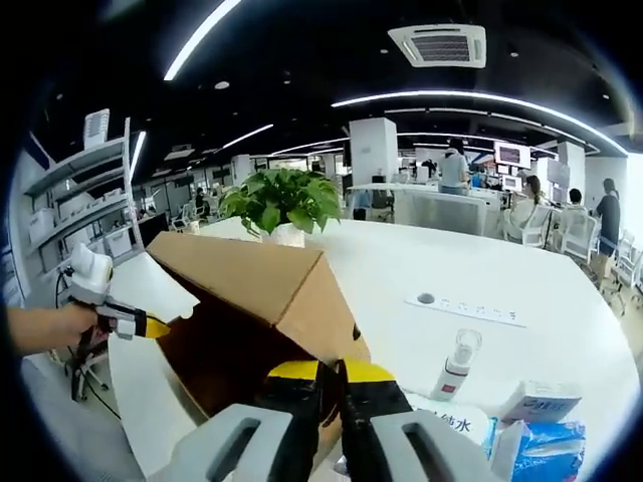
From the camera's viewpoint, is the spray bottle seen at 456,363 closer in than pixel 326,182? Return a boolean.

true

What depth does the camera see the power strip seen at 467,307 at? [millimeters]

about 378 millimeters

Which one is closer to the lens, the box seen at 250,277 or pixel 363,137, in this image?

the box seen at 250,277

